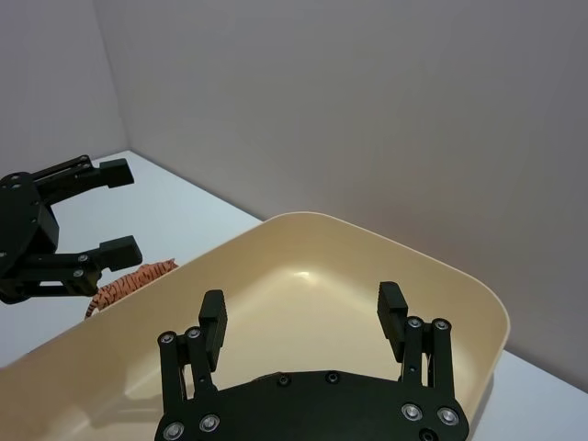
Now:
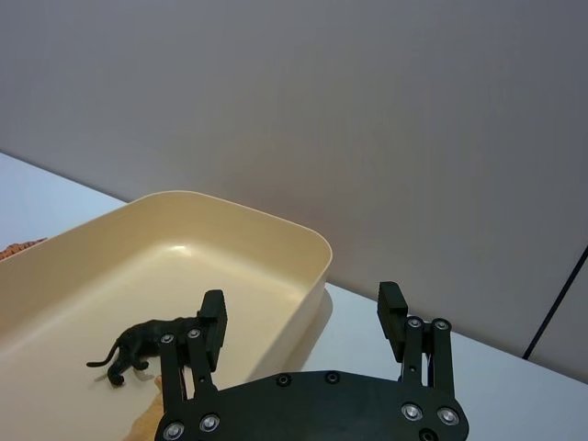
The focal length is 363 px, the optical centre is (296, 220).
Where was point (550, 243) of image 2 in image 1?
out of view
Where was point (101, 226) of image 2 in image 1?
[228, 250]
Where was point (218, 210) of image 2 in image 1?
[352, 239]
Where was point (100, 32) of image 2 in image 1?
[237, 38]
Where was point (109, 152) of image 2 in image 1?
[236, 162]
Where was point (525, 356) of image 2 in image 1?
out of view
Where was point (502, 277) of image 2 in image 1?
out of view
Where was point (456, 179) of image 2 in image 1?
out of view
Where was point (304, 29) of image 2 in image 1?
[495, 21]
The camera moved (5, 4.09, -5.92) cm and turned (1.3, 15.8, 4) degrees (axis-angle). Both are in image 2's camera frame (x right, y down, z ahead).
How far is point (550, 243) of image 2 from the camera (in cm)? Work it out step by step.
Same point in image 1: out of view, so can't triangulate
Depth by eye ≈ 33.6 cm
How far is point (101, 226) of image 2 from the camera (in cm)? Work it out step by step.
Same point in image 1: (228, 250)
Lens distortion: small
Corrected for the turn = (228, 250) rotated by (-1.3, -15.8, -4) degrees = (118, 271)
Parallax in y = 271 - 226 = 45 px
Pixels from centre = 271 - 220 = 51 px
Depth = (focal length × move down - pixels from centre × move ahead) / parallax = (363 × 4.09 - 51 × (-5.92)) / 45 = (1484.67 - (-301.92)) / 45 = 1786.59 / 45 = 39.7 cm
